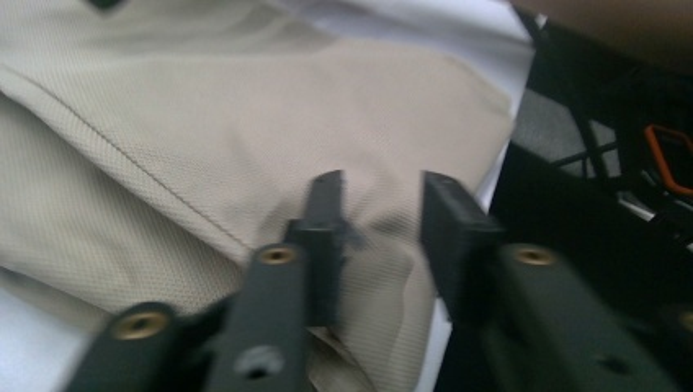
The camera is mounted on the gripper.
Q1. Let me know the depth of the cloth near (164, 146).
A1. About 13.7 centimetres.

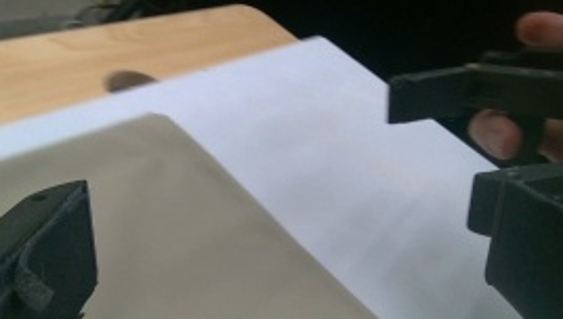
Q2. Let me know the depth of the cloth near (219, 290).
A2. About 23.0 centimetres.

